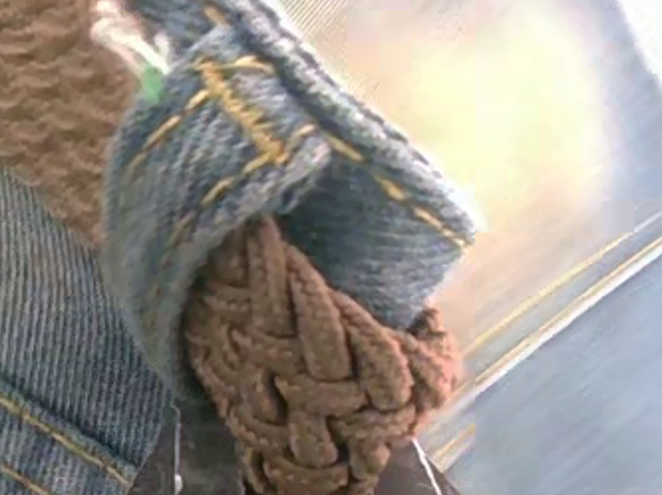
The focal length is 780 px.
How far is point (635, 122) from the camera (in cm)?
21.7
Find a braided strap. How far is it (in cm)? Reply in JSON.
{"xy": [315, 386], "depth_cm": 6.9}
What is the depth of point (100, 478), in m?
0.108
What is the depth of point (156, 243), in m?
0.078
